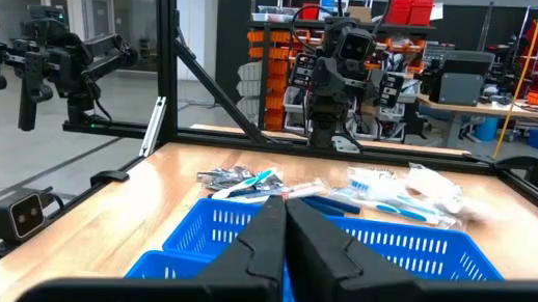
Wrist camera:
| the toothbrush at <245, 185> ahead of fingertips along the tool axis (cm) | 38 |
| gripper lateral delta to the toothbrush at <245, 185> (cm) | left 2 |
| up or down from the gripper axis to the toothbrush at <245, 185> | down |
